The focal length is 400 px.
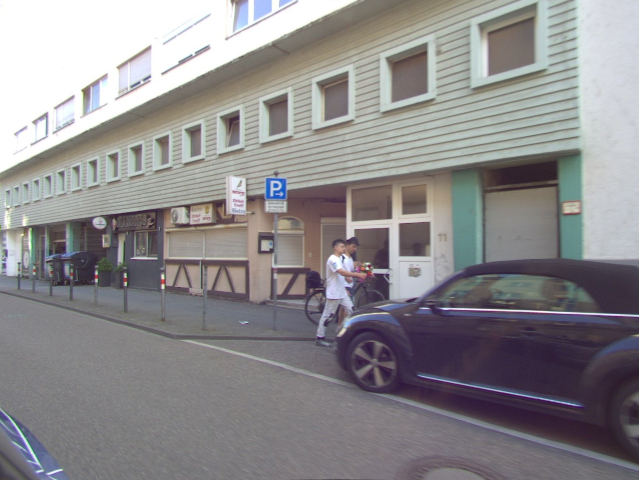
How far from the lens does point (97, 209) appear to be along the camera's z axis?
56.7ft

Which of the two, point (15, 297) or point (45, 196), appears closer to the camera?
point (15, 297)

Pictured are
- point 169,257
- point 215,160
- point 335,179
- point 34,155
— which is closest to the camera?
point 335,179

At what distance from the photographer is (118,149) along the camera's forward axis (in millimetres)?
16235

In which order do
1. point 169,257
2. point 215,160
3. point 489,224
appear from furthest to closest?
point 169,257
point 215,160
point 489,224

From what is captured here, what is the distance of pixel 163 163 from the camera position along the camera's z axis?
558 inches

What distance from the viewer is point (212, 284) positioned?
1251 centimetres

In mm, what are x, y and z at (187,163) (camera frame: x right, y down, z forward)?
(-4179, -2361, 12823)

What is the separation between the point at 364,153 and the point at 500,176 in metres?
2.83

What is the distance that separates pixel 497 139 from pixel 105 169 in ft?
51.7

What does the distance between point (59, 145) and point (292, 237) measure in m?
16.8

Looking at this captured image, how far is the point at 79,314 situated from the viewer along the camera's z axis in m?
10.5

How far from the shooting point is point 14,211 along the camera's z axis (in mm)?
25452

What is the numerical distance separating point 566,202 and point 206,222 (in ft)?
31.8

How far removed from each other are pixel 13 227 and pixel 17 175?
3065mm

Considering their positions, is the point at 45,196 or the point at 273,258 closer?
the point at 273,258

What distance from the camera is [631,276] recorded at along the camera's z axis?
121 inches

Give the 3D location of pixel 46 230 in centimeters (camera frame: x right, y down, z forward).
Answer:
(-1499, -49, 2265)

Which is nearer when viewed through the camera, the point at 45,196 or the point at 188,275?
the point at 188,275

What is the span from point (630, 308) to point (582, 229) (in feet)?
10.9

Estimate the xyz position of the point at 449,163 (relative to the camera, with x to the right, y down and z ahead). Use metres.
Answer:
(2.36, -1.34, 7.13)

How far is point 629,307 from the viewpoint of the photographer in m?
3.04

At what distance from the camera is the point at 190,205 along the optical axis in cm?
1283
